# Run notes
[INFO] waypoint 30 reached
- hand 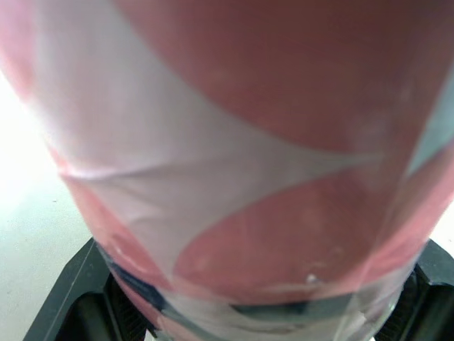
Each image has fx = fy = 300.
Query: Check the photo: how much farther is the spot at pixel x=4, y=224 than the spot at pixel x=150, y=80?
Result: 79mm
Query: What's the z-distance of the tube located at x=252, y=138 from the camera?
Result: 46mm
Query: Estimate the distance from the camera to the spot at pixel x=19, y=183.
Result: 132mm
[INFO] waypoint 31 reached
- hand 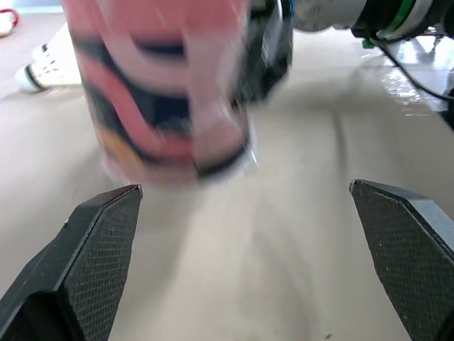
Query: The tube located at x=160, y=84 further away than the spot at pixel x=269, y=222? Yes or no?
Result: No
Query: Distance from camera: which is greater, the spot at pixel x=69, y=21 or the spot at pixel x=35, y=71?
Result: The spot at pixel x=35, y=71
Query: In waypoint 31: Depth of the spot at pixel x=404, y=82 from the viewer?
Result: 285mm
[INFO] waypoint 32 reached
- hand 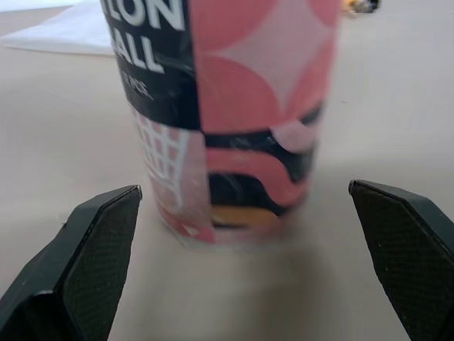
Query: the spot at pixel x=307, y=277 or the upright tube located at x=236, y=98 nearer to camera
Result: The upright tube located at x=236, y=98
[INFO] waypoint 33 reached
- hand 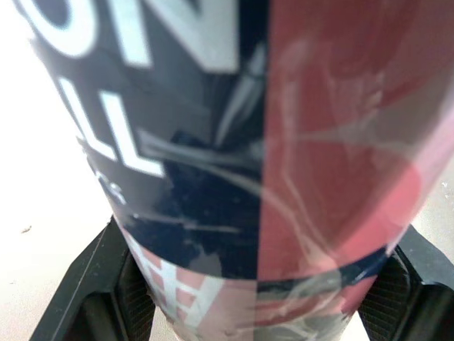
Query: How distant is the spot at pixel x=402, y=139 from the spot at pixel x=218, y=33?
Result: 28mm
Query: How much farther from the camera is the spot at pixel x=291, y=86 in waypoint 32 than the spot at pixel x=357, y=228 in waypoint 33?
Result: 36mm
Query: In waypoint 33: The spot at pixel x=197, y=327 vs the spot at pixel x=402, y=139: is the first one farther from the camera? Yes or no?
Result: Yes
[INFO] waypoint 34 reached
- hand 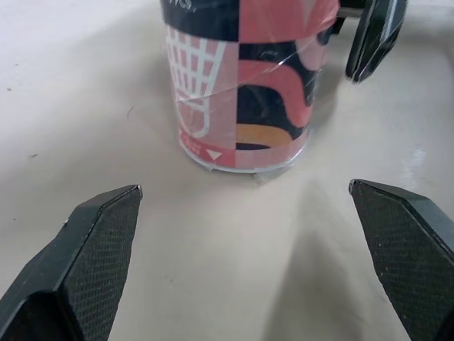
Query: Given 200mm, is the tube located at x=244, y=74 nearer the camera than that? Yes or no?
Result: Yes
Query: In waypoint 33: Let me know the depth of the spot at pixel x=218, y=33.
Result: 31mm
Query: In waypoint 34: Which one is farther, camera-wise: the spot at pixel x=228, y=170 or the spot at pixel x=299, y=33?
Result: The spot at pixel x=228, y=170
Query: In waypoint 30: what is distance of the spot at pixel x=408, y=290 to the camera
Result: 64mm
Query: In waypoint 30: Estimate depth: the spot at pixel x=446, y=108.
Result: 50mm
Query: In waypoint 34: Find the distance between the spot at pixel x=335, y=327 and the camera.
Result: 90mm
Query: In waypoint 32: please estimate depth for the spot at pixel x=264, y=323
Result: 98mm
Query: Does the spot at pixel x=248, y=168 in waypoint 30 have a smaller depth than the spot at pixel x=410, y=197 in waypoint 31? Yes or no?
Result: Yes
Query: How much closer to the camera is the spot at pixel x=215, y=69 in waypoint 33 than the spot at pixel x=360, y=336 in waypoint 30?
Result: 32mm
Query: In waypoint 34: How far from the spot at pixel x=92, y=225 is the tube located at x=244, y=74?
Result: 65mm
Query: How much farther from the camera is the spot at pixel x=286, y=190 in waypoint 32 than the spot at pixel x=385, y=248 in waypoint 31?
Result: 32mm
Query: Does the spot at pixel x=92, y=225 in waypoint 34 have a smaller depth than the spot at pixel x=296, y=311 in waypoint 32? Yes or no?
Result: Yes
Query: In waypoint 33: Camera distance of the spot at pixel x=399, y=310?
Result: 62mm
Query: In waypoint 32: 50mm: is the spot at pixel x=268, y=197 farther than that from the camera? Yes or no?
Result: Yes
